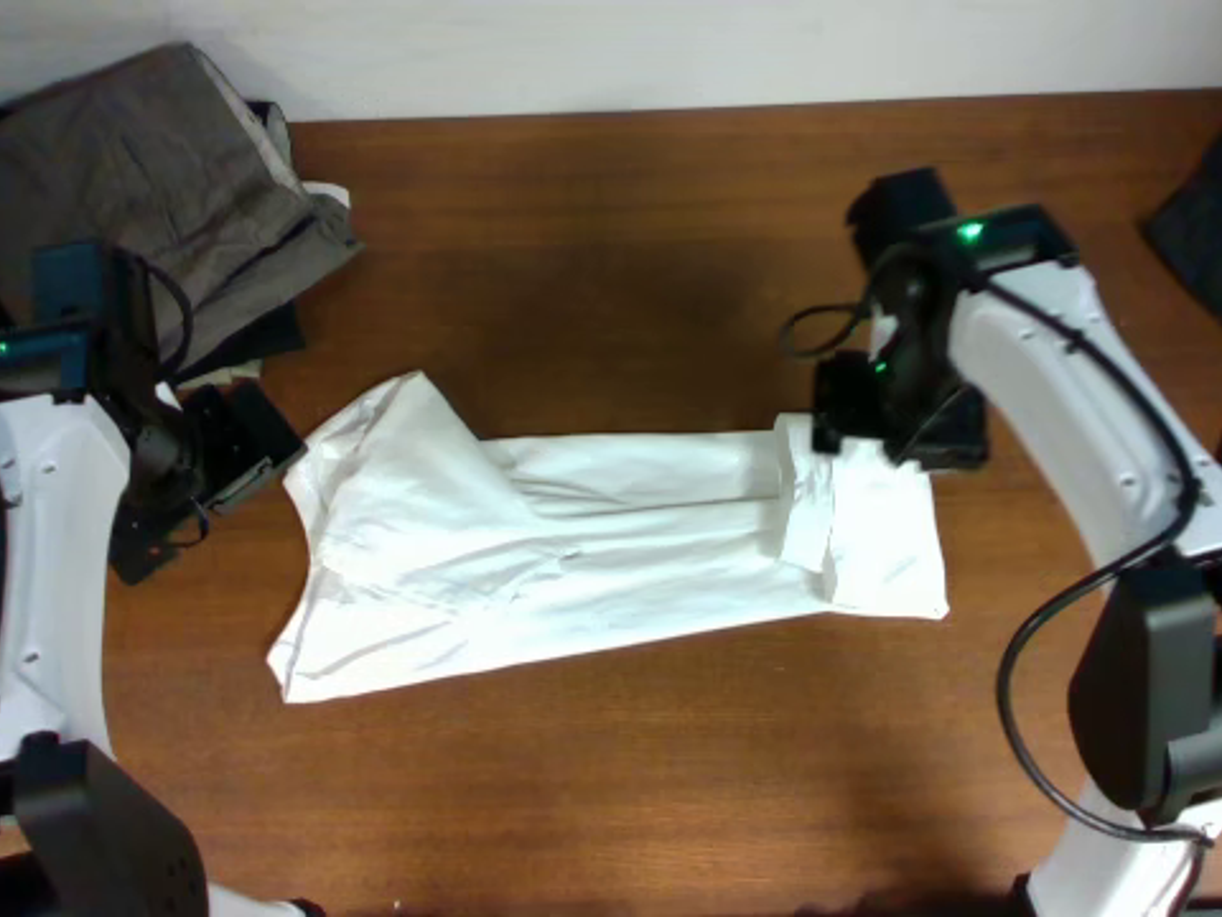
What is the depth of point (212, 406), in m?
0.726
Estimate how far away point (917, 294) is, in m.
0.607
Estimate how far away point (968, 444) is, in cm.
75.6
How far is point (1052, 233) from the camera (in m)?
0.597
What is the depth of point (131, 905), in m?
0.430
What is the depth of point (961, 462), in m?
0.773
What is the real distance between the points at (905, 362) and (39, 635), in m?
0.480
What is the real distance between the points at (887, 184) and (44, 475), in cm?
47.5
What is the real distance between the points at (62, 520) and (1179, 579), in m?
0.457
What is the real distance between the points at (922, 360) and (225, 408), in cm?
42.7
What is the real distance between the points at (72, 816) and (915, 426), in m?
0.525
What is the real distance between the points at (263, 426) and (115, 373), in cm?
19.1
